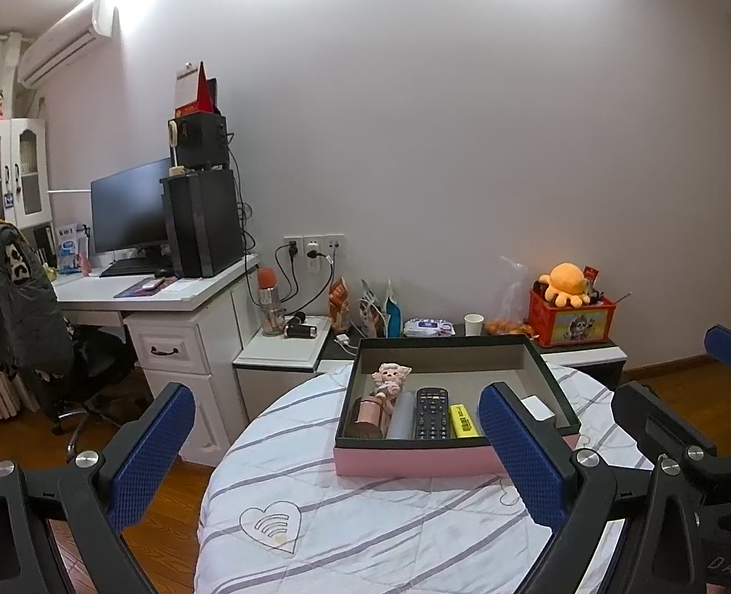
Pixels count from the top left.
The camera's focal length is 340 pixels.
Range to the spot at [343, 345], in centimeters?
129.0
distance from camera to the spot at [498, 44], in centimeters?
102.7
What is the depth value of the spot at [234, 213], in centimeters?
124.4
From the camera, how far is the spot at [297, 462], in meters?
0.372
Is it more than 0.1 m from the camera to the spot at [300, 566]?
yes
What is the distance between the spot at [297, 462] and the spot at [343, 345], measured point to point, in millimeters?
919
